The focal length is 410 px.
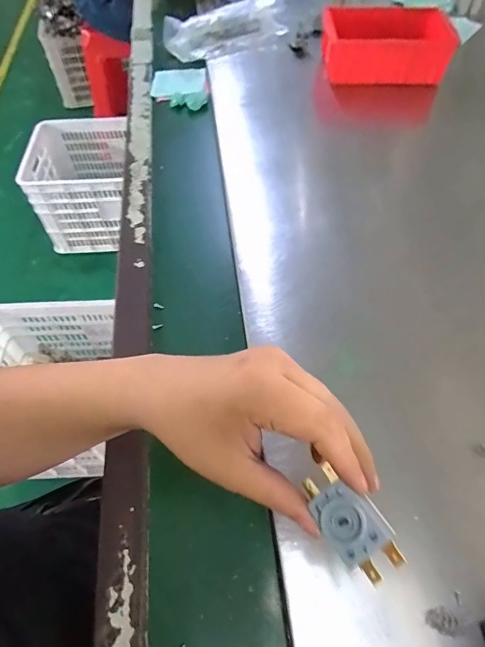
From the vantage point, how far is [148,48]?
83.9 centimetres

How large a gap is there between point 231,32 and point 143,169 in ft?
1.338

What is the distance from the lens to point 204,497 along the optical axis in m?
0.335

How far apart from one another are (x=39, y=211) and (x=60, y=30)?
3.849 ft

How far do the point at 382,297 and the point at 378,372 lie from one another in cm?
21.8

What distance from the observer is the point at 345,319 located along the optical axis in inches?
48.26

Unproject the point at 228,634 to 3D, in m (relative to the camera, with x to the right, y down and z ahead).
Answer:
(-0.010, 0.225, 0.279)

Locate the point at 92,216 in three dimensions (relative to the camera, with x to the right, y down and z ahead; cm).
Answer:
(-54.7, -38.5, 151.1)

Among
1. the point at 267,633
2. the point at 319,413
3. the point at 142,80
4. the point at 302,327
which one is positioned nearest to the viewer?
the point at 319,413

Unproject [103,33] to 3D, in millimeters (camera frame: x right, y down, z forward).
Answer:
(-551, -1141, 1680)

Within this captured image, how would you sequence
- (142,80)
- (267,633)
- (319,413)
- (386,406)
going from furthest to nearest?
(386,406)
(142,80)
(267,633)
(319,413)

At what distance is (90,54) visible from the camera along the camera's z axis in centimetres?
173.7

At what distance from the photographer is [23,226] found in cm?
170.4

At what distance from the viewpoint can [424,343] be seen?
112.5cm

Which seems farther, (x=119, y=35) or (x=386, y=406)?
(x=119, y=35)

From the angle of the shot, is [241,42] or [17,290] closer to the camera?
[241,42]

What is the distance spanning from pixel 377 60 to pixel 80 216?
115.6cm

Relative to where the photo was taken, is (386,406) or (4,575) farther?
(386,406)

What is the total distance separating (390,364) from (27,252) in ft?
4.780

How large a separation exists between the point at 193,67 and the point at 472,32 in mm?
551

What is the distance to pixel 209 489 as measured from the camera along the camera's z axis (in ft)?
1.107

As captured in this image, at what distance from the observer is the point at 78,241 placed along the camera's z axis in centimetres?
158.8

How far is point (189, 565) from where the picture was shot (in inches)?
12.09
